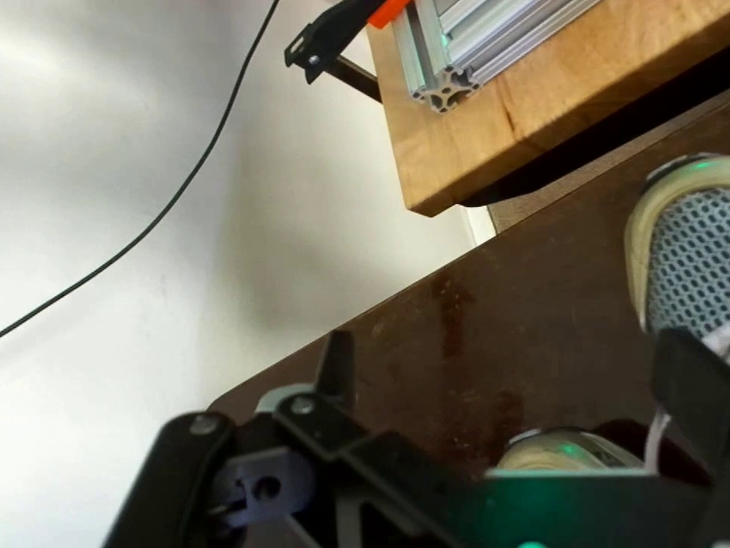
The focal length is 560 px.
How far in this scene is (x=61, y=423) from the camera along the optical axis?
1.710 feet

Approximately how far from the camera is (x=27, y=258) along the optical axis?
22.37 inches

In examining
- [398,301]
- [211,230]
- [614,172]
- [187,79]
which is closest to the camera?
[614,172]

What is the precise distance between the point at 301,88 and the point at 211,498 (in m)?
1.003

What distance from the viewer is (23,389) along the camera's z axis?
51.2 centimetres

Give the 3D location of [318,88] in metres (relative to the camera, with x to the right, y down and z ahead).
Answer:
(-0.086, -0.348, 1.059)

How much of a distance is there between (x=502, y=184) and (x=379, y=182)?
2.198 ft

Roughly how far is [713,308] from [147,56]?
2.628 feet

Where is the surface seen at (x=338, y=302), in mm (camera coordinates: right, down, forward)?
(-39, 44, 858)

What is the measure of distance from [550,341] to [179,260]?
0.510 meters

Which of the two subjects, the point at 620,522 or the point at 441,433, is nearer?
the point at 620,522

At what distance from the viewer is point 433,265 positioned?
43.16 inches

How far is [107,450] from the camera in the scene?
54.0 centimetres

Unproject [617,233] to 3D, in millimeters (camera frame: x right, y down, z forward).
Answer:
(132, -21, 285)

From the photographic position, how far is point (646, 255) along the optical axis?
218mm

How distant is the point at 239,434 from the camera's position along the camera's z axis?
0.376ft

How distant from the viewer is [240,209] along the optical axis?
0.797 m

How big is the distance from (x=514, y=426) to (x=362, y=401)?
0.127 meters

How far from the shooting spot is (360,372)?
41.2 centimetres

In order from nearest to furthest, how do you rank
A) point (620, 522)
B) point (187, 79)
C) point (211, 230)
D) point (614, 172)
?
point (620, 522) → point (614, 172) → point (211, 230) → point (187, 79)

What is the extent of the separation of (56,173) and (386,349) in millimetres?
450

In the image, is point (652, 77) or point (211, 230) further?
point (211, 230)

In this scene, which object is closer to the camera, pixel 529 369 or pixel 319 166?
pixel 529 369
